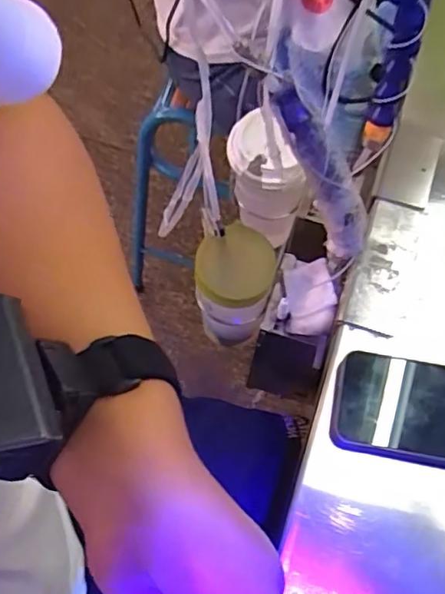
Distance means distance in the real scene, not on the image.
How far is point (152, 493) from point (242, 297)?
31.2 cm

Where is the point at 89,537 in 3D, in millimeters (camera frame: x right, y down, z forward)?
(-58, 104, 232)

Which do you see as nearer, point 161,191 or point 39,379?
point 39,379

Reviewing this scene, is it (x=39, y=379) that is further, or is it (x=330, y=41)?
(x=330, y=41)

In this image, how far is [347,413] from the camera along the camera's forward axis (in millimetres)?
425

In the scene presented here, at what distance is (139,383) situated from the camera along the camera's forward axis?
240 millimetres

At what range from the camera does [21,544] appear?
1.157 feet

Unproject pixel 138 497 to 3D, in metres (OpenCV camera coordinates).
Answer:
(-0.035, 0.084, 0.226)

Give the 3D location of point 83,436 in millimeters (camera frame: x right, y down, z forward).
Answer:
(-58, 59, 232)

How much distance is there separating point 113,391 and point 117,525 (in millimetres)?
57

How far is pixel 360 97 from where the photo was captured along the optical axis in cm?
75.9

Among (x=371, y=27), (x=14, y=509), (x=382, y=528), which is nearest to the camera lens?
(x=14, y=509)

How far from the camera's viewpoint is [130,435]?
0.229 m

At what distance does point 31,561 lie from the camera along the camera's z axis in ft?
1.176

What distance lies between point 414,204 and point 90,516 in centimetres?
42.8

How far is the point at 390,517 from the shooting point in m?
0.549

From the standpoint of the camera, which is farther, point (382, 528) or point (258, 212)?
point (258, 212)

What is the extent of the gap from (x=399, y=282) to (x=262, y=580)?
33.8cm

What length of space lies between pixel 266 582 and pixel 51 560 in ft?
0.726

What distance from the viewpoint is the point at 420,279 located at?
0.502 m

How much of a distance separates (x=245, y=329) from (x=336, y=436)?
0.638 feet

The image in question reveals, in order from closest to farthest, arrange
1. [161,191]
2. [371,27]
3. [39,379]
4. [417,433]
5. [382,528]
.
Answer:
1. [39,379]
2. [417,433]
3. [382,528]
4. [371,27]
5. [161,191]

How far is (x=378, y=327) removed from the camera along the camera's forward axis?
47.4 centimetres
